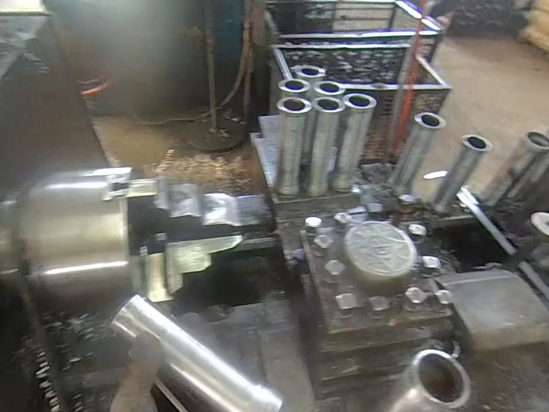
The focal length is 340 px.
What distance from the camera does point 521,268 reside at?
2.208 ft

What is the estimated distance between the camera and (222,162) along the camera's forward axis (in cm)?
159.7

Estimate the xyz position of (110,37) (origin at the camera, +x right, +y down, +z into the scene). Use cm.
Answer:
(-100.6, -102.8, 207.0)

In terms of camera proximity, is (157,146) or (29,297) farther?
(157,146)

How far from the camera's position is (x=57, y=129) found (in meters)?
0.698

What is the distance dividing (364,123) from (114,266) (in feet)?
1.516

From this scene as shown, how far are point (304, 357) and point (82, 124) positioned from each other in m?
0.726

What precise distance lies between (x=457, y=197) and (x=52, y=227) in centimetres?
81.3

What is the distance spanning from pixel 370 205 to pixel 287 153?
214 mm

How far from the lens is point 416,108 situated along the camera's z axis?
178.9cm

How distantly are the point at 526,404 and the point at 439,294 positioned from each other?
10.58 inches

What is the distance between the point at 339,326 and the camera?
388 millimetres

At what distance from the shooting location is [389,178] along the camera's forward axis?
2.580 feet

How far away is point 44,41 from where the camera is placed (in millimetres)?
645

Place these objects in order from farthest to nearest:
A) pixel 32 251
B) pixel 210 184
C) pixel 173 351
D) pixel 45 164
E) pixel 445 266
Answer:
1. pixel 210 184
2. pixel 445 266
3. pixel 45 164
4. pixel 32 251
5. pixel 173 351

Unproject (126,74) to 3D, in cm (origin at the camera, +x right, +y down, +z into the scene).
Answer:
(-93.7, -83.3, 213.7)

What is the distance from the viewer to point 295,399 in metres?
0.485

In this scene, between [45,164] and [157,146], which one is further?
[157,146]

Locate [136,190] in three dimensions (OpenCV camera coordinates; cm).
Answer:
(-17.6, -1.9, 43.1)

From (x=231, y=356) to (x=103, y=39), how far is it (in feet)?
7.268

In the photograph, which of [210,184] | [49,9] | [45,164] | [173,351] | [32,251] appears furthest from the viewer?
[49,9]

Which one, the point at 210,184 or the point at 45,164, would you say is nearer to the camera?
the point at 45,164

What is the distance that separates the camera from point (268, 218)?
0.727 meters
